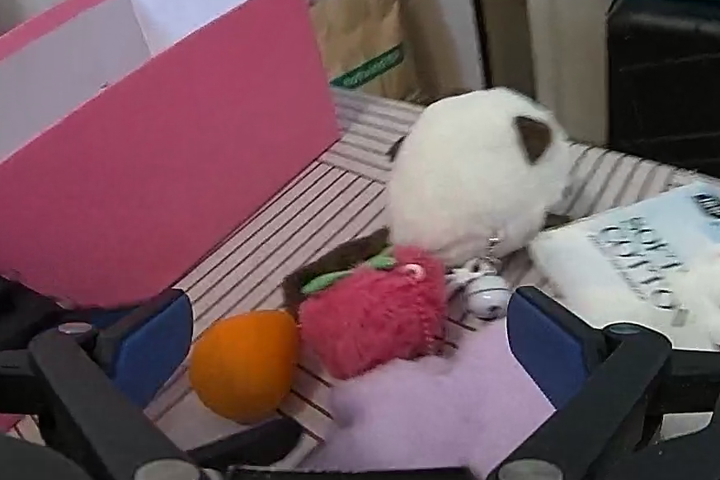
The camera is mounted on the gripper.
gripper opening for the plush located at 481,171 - 79 mm
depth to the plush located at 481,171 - 236 mm
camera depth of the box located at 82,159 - 250 mm
